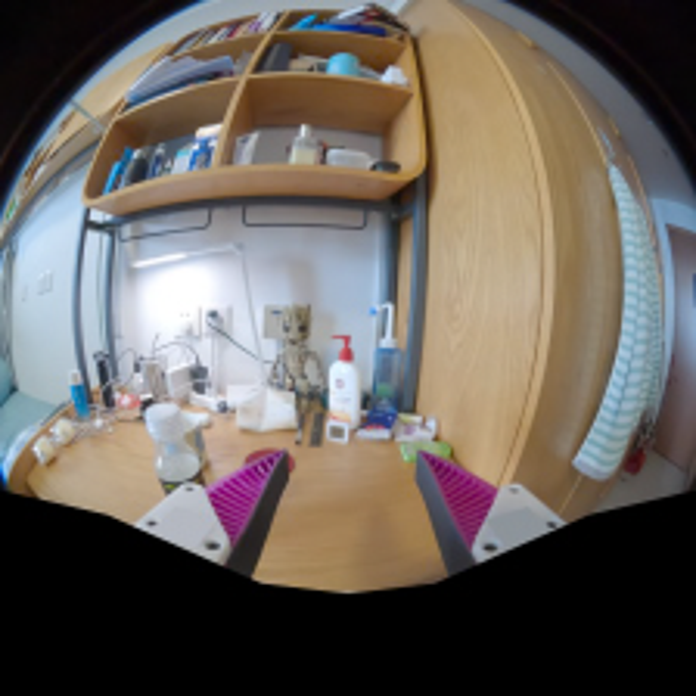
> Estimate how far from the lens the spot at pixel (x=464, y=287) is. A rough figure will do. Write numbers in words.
Forty-four centimetres
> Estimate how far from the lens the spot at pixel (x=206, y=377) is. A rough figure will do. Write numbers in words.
Sixty-two centimetres
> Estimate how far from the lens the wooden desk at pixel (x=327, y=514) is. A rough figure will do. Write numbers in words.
Thirty-two centimetres
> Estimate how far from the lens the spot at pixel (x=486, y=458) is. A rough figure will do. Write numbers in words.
Thirty-seven centimetres
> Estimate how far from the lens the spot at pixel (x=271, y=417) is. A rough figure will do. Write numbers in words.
Fifty-four centimetres
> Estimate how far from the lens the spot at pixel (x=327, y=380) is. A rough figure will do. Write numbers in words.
Seventy-eight centimetres
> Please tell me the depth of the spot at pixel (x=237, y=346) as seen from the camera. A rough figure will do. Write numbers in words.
Seventy-one centimetres
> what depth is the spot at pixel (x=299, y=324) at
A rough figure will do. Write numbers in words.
Fifty-nine centimetres
